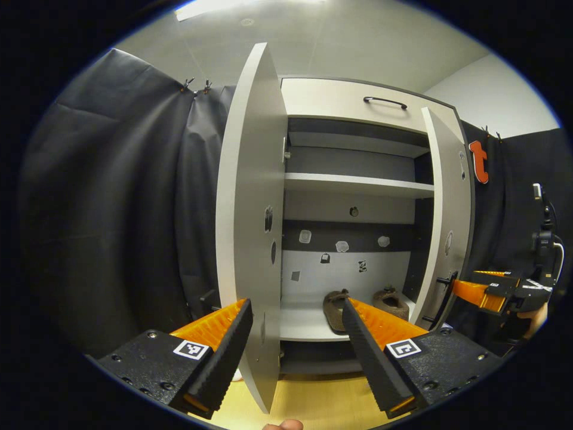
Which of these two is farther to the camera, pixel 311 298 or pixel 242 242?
pixel 311 298

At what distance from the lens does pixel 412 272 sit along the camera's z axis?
23.25 inches

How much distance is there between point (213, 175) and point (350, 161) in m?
0.531

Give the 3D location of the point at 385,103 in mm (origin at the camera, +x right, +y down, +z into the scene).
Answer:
(254, -335, 370)

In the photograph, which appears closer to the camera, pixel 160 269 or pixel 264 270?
pixel 264 270

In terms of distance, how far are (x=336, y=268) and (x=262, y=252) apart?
0.511 metres

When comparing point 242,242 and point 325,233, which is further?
point 325,233

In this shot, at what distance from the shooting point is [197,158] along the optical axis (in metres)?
0.692

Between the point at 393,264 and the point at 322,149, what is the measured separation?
57.1 cm

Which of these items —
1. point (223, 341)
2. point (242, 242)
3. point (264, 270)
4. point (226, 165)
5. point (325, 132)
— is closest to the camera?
point (223, 341)

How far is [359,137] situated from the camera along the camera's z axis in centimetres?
49.3

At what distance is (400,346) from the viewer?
57 millimetres

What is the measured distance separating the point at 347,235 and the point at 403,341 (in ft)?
2.006

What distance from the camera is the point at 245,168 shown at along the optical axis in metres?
0.151

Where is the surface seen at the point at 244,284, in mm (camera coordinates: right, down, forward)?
(-38, 70, 157)

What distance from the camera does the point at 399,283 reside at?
0.626m

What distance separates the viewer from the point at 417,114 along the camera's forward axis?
0.359 m

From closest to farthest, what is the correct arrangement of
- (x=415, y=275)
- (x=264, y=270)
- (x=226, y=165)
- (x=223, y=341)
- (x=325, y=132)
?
(x=223, y=341) < (x=226, y=165) < (x=264, y=270) < (x=325, y=132) < (x=415, y=275)

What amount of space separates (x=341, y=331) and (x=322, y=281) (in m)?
0.255

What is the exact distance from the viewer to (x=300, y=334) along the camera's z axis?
442 mm

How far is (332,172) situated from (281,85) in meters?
0.398

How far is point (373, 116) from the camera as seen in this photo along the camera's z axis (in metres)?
0.379

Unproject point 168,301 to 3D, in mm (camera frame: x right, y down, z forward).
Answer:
(-487, 391, 591)
